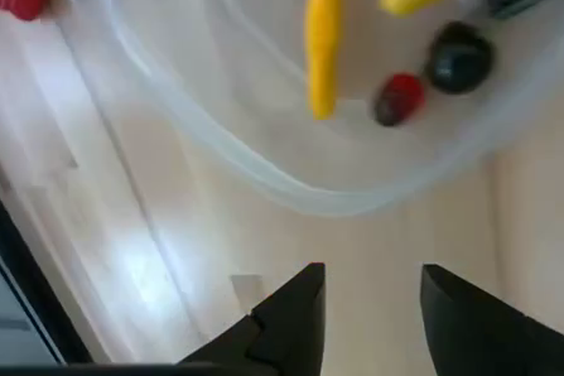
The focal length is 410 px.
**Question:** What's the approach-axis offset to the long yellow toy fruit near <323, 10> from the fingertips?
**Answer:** 3 inches

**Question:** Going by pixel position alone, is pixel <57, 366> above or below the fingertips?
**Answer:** below

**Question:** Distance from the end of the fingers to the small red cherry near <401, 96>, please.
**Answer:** 3 inches

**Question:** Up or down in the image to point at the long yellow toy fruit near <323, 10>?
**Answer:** up

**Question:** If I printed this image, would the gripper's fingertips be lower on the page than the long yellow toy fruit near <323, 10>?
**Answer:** yes

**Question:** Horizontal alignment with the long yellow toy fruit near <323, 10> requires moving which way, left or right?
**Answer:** left

